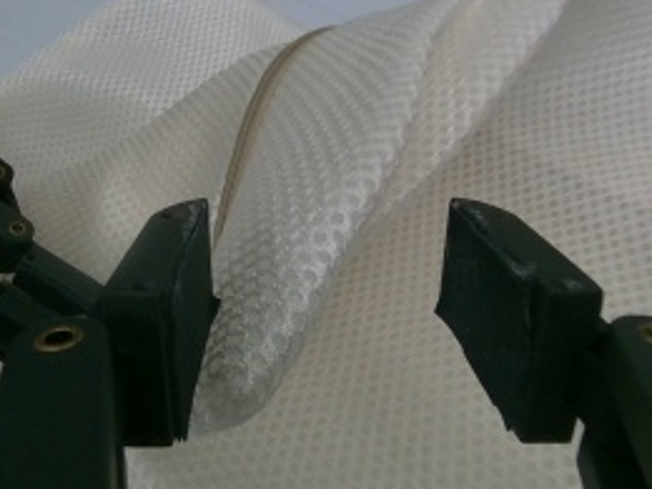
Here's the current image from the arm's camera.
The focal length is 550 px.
Which is the far one, the surface at column 452, row 460 or the surface at column 21, row 392? -> The surface at column 452, row 460, by depth.
Quick one: depth of the surface at column 342, row 309? -> Roughly 204 millimeters.
Tell me if the surface at column 628, row 282 is farther away than the surface at column 557, row 121. (Y/N) -> N
camera to the surface at column 608, row 422 distance pls -> Approximately 71 millimeters.
Check whether the distance from the camera to the surface at column 610, row 219 is below 140 millimeters. (Y/N) -> N
What's the length of the vector from the surface at column 557, row 121 to the surface at column 342, row 309? -> The distance is about 117 millimeters.
